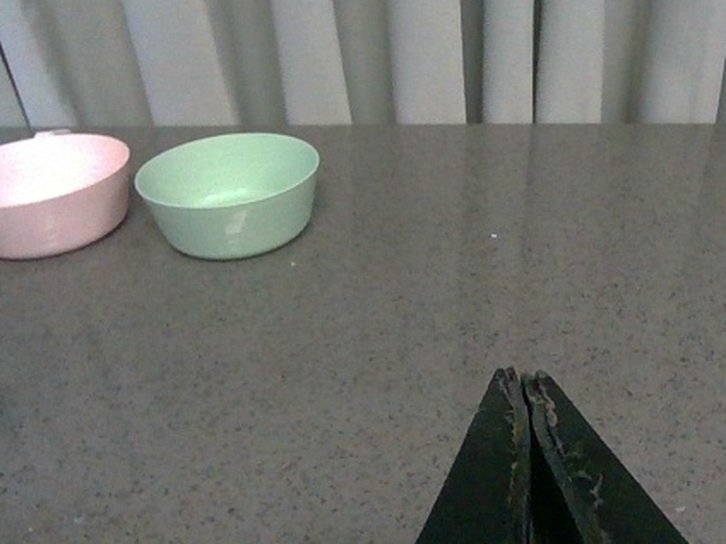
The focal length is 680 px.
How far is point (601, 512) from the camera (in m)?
0.069
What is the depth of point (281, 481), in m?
0.285
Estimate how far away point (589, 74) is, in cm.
62.9
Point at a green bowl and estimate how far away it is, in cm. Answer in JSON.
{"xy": [225, 214], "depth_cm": 40.5}
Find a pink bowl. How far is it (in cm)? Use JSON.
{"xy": [16, 211], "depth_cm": 40.9}
